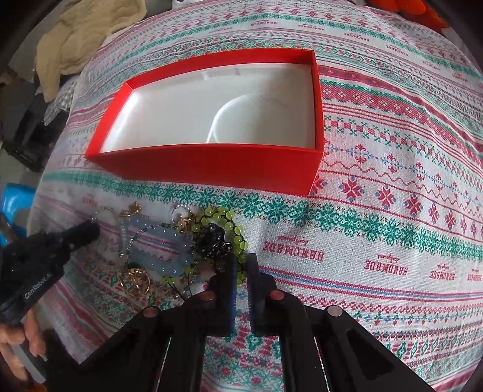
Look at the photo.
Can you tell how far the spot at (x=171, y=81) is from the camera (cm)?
Roughly 13.0 centimeters.
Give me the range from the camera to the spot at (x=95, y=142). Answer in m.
I'd estimate 0.121 meters.
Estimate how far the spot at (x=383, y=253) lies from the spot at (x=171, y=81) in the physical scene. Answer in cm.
Just about 22.3 centimeters.
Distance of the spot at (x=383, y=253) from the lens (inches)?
Depth: 3.9 inches.
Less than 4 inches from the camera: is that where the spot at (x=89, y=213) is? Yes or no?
No
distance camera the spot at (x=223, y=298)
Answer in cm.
7.7 centimeters, roughly.
